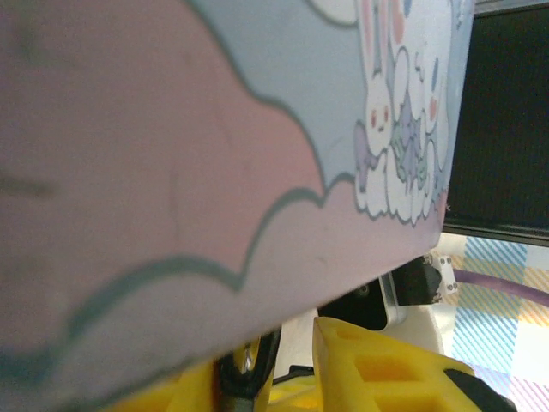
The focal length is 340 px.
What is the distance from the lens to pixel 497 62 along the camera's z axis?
0.416m

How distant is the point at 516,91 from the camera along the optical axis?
1.296 feet

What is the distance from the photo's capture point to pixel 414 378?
0.062 meters

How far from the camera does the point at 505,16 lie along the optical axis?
42.8 centimetres

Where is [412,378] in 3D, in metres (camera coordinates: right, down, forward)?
(0.027, 0.033, 0.064)

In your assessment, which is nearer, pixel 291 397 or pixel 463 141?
pixel 291 397

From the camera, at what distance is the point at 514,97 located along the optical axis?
0.394m

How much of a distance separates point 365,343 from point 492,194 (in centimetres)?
38.3

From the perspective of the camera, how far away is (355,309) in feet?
0.567

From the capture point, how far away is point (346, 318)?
0.177 meters

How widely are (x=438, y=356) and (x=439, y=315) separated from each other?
2.015 feet

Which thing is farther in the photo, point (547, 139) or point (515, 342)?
point (515, 342)

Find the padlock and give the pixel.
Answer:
(249,371)

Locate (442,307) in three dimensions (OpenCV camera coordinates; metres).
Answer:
(0.307, 0.179, 0.595)

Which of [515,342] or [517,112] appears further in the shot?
[515,342]

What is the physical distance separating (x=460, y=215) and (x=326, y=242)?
377 mm

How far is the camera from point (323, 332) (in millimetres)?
79
